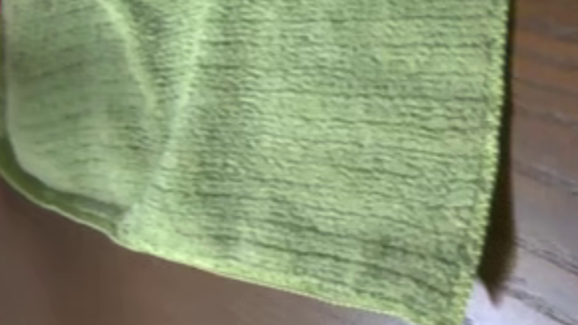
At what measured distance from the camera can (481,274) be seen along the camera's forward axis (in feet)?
0.567

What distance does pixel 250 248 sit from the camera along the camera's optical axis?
0.724 ft

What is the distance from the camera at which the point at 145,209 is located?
25.8 cm

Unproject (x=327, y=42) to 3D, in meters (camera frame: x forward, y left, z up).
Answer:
(0.198, -0.012, 0.037)

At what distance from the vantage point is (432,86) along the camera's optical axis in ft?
0.568

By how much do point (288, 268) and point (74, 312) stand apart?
6.24 inches

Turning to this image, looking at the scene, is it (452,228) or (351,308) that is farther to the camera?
(351,308)

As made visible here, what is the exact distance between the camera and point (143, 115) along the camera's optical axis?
0.264 metres

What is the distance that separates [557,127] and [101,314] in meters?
0.227

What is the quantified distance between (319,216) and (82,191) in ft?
0.455

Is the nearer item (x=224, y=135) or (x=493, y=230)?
(x=493, y=230)

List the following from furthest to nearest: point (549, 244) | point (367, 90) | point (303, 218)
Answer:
point (303, 218) → point (367, 90) → point (549, 244)

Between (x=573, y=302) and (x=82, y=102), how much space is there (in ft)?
0.700

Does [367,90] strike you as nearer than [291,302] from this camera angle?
Yes

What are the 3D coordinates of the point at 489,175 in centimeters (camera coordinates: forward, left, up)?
(16.7, -5.3, -0.3)

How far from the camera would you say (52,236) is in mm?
326

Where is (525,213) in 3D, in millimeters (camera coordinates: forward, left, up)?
(163, -61, -13)

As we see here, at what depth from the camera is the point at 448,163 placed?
0.175m

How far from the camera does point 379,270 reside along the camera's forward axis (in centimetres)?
18.5

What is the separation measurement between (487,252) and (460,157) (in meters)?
0.027

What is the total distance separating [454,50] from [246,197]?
92 mm

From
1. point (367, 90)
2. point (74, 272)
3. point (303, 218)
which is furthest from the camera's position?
point (74, 272)

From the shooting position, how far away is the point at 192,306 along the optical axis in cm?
25.8
